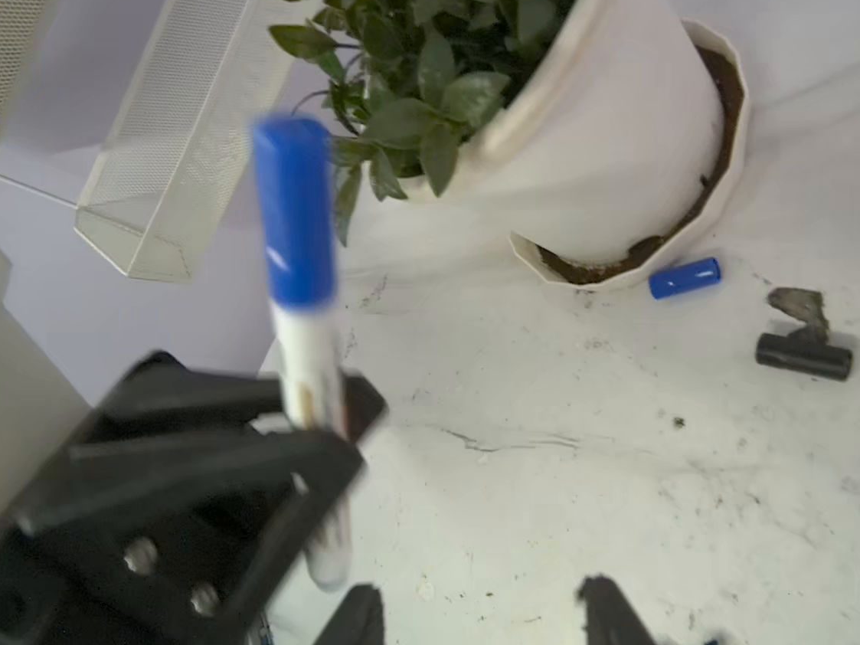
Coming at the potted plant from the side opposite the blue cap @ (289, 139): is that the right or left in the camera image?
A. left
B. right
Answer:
B.
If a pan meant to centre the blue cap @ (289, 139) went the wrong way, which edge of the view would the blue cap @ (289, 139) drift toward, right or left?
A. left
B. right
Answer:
A.
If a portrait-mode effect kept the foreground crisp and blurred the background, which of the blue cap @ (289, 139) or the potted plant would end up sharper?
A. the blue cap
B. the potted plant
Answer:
A.
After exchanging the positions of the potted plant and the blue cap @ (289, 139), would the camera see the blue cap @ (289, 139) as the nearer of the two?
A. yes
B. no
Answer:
B.
